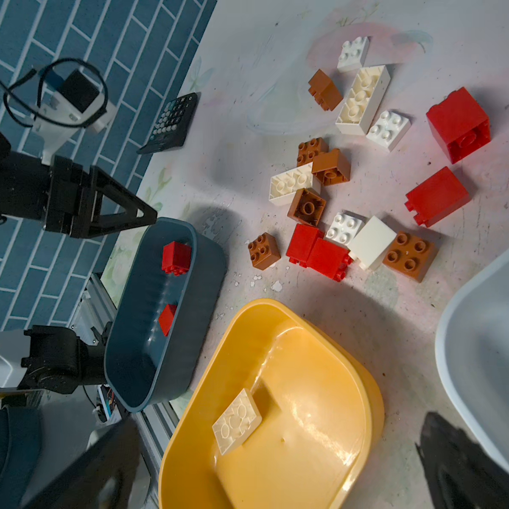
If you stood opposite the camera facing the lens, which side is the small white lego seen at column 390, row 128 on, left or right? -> left
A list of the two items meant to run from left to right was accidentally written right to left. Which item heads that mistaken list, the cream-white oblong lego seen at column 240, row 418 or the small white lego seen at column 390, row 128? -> the small white lego
